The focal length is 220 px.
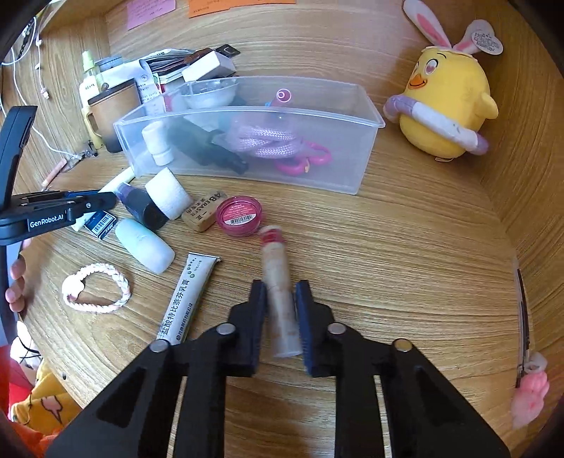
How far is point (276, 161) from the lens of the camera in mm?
178

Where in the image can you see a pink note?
(151, 10)

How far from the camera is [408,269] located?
13.7 cm

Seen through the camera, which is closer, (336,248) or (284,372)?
(284,372)

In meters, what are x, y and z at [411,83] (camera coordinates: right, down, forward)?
(0.184, -0.207, 0.204)

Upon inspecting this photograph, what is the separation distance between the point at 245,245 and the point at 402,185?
0.560 ft

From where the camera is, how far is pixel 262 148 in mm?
170

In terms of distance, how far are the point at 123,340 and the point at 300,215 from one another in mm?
161

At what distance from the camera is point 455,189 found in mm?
198

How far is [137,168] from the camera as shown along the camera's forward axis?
0.21m

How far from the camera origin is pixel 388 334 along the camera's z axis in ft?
0.36

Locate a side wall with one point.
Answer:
(529, 169)

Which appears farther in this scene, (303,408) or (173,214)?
(173,214)

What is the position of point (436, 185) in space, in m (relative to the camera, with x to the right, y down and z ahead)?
(0.186, -0.057, 0.202)

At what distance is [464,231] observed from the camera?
15.7 cm

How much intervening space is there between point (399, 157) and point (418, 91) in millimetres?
98

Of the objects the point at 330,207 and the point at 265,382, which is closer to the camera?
the point at 265,382

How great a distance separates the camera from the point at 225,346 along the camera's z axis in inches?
2.72

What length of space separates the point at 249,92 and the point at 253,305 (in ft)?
0.95

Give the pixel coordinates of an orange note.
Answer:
(239,4)
